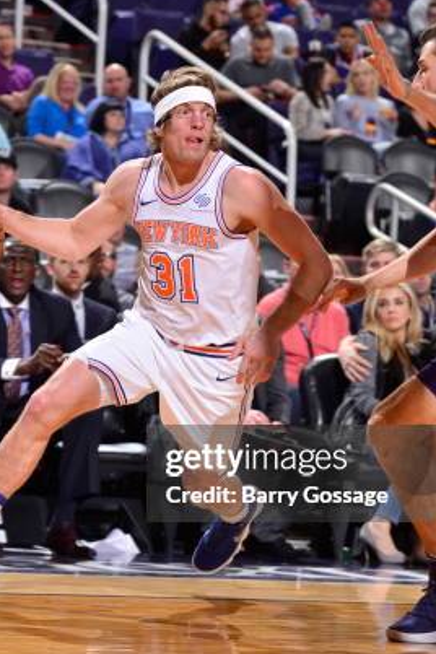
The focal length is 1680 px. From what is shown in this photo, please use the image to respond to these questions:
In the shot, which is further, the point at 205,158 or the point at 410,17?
the point at 410,17

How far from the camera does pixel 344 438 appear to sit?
835cm

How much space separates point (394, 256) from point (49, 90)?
366 cm

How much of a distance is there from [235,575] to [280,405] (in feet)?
4.72

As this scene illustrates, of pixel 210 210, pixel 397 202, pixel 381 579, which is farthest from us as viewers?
pixel 397 202

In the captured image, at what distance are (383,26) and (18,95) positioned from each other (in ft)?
14.7

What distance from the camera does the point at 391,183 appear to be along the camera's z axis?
12.1 m

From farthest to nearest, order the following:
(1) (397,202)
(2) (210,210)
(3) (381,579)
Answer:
(1) (397,202) > (3) (381,579) > (2) (210,210)

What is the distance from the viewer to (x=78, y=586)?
661cm

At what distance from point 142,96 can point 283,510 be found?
545 centimetres

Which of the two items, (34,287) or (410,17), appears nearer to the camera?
(34,287)

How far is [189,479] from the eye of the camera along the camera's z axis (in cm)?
654

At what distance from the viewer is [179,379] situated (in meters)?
6.01

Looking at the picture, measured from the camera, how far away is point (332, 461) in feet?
27.6

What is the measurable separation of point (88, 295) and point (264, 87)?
4.57m

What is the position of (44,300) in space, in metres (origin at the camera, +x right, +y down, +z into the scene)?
(-0.86, -0.13, 8.31)

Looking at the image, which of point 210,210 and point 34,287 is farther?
point 34,287

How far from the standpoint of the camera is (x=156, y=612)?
5.93 metres

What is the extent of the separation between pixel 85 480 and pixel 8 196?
2244 millimetres

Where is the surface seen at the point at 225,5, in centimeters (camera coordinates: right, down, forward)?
(6, -257, 1340)

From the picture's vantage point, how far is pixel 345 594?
22.0 ft

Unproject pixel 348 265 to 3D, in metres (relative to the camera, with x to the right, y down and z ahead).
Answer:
(0.89, -0.42, 11.43)

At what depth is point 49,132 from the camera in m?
11.7
